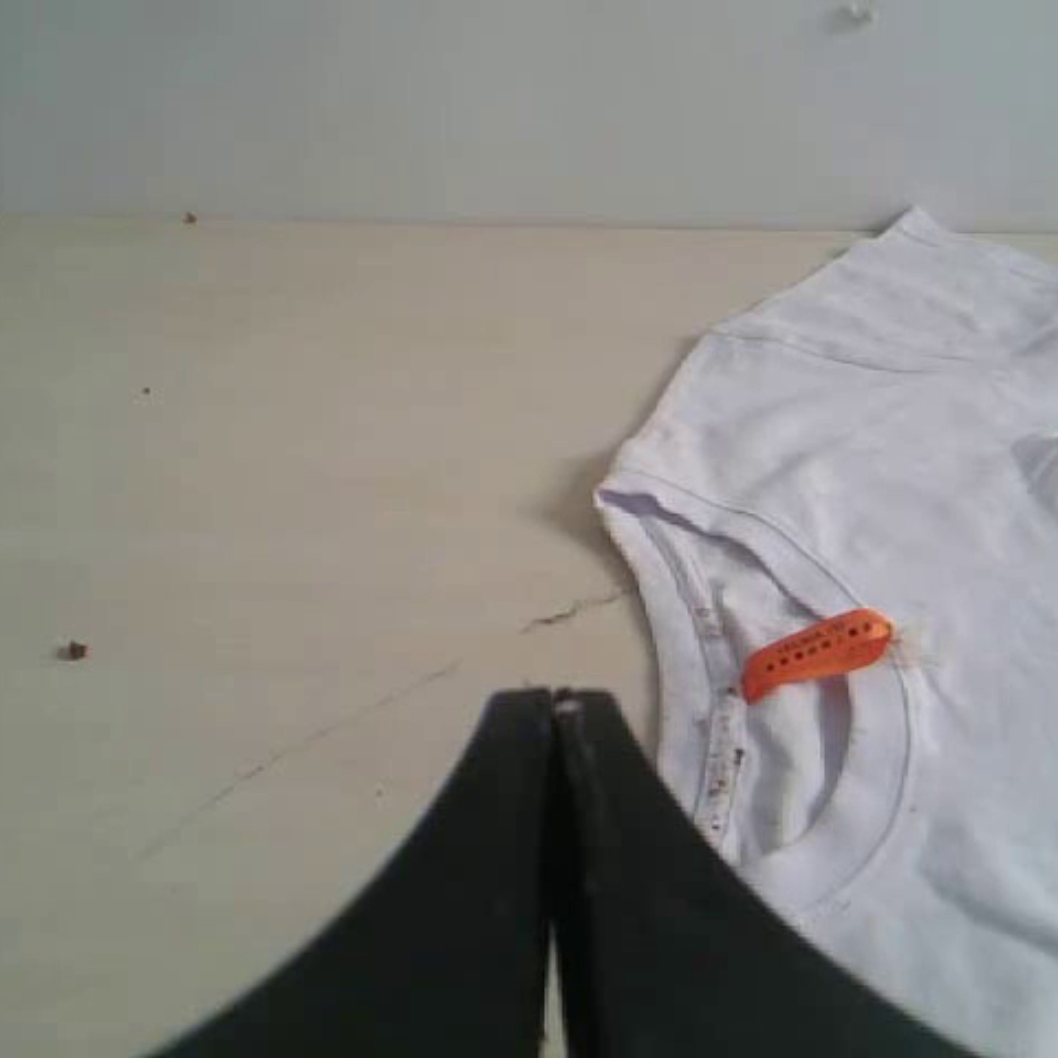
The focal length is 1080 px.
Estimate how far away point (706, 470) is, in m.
0.46
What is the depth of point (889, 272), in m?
0.62
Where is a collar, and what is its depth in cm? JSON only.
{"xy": [882, 772], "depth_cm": 32.8}
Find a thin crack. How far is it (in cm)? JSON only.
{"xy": [574, 607], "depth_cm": 38.8}
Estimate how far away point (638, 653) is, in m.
0.37
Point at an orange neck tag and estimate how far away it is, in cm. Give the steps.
Pixel: (816, 653)
Opposite edges: (741, 677), (894, 627)
Size in pixels = √((894 - 741)² + (677 - 627)²) = 161 px
Real size ≈ 5.1 cm
Distance from the camera = focal length · real size / size in pixels = 1080 · 5.1 / 161 = 34.2 cm
